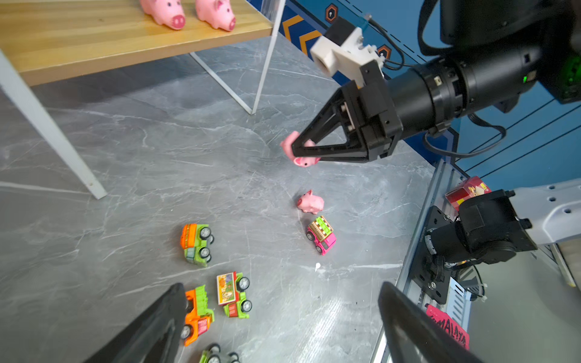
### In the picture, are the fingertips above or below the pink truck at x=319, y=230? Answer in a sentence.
The fingertips appear below the pink truck at x=319, y=230 in the picture.

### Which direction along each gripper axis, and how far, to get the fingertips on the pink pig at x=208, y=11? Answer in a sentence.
Using the gripper's own axes, the move from the fingertips to the pink pig at x=208, y=11 is 3.3 inches to the left, 5.6 inches up and 8.8 inches forward.

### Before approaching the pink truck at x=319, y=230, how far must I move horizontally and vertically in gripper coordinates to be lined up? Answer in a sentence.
The gripper should go 2.1 inches to the right and 4.7 inches down.

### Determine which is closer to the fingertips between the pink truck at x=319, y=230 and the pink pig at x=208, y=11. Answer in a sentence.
The answer is the pink truck.

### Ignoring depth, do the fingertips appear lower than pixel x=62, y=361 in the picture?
No.

